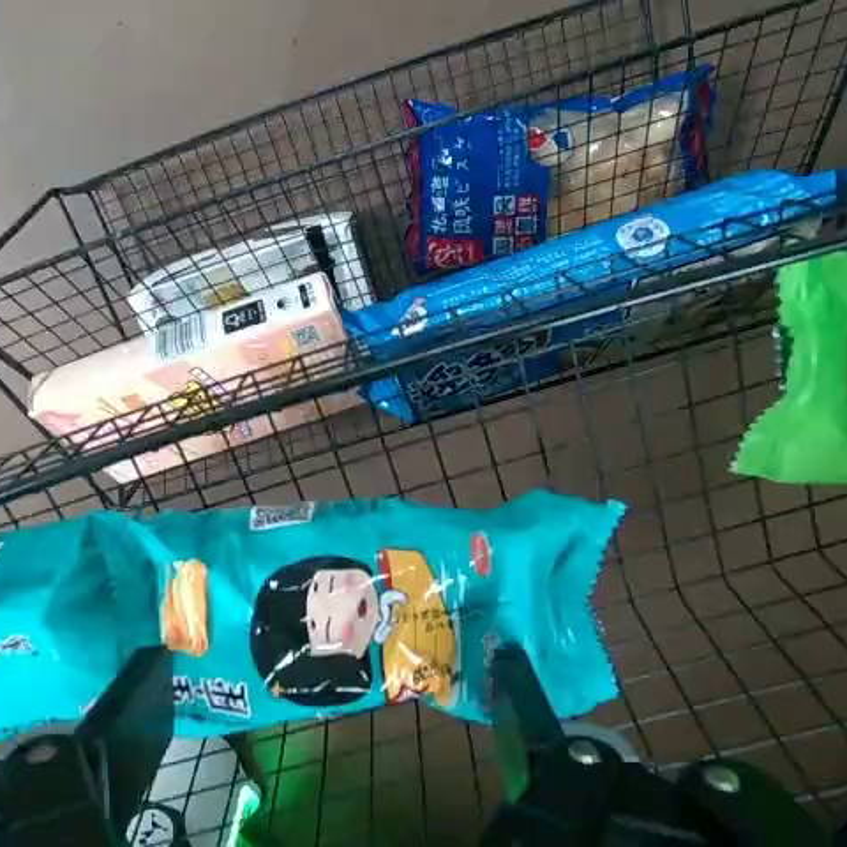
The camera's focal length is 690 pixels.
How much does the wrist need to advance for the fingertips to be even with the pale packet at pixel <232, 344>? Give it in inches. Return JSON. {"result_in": 7}
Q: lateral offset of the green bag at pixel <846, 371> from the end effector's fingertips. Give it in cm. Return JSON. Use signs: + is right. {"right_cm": 11}
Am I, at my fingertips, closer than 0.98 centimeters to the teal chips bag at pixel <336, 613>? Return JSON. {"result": false}
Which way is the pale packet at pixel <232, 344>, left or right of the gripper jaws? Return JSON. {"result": "left"}
